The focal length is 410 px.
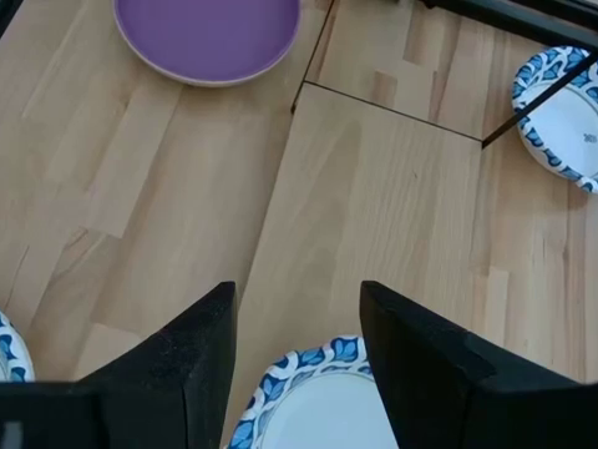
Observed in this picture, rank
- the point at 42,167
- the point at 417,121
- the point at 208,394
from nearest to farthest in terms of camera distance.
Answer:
the point at 208,394
the point at 42,167
the point at 417,121

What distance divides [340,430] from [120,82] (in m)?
0.390

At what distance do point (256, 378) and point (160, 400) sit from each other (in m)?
0.292

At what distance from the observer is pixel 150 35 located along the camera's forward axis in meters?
0.418

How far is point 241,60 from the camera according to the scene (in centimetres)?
43.7

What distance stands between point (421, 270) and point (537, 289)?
0.163 m

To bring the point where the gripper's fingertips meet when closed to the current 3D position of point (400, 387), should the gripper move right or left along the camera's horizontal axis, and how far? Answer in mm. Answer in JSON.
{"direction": "right", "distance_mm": 20}

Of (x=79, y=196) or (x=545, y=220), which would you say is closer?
(x=79, y=196)

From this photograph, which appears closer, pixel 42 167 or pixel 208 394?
pixel 208 394

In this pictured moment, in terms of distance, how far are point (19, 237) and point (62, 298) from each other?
71mm

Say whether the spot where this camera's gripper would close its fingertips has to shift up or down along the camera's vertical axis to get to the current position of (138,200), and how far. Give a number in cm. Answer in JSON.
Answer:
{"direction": "up", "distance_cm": 4.3}

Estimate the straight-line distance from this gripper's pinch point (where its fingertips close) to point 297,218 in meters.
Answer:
0.259

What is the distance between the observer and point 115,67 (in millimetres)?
413

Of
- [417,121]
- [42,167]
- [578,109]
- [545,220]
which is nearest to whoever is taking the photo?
[42,167]

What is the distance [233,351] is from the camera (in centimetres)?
9.4

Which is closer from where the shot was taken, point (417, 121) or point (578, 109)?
point (417, 121)

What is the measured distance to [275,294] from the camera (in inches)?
13.49

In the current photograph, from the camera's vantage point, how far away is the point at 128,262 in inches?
14.21

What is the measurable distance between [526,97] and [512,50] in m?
0.094

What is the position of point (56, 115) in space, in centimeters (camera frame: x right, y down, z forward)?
(-24.4, -11.0, 38.4)

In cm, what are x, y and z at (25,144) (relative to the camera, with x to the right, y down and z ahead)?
(-26.7, -7.9, 36.9)

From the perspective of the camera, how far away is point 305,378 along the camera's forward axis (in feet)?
0.987

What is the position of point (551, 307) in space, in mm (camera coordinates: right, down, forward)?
(268, 89, 451)

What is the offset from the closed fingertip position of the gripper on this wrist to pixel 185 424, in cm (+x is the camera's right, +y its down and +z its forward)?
(-1.7, 1.0, -5.2)

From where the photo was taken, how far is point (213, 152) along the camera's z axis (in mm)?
412

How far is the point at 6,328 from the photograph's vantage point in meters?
0.287

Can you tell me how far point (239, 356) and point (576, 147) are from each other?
0.480 meters
